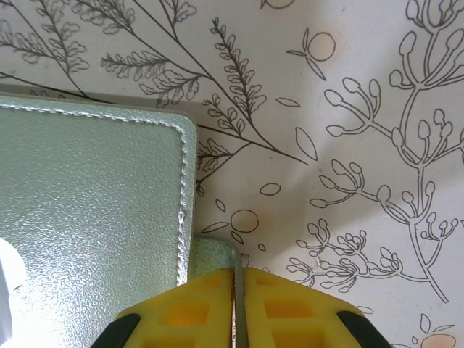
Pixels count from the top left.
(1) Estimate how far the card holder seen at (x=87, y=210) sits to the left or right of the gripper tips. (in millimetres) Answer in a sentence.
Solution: The TCP must translate sideways to align with the card holder seen at (x=87, y=210), by 46 mm to the left.
